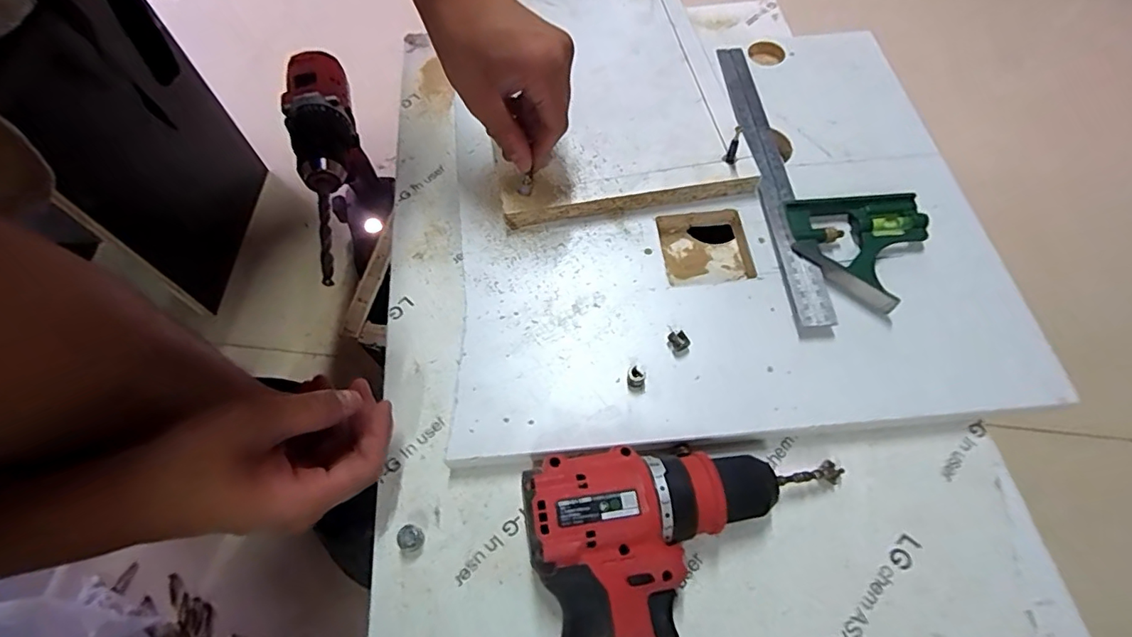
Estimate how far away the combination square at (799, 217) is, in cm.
44.0
